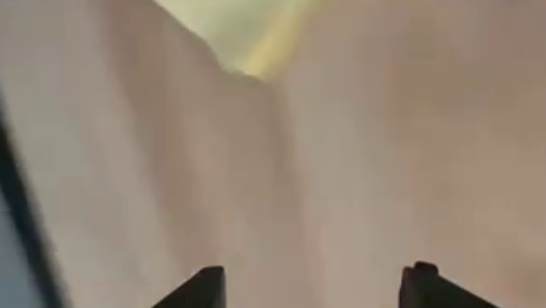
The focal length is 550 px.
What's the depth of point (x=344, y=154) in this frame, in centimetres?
around 22.1 cm

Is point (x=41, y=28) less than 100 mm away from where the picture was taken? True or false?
false

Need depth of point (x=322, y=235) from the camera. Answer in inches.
around 9.2 in

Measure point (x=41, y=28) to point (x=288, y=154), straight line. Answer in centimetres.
around 12.6 cm

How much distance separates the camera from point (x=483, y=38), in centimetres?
around 19.3 cm

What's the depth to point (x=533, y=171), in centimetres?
around 19.8 cm

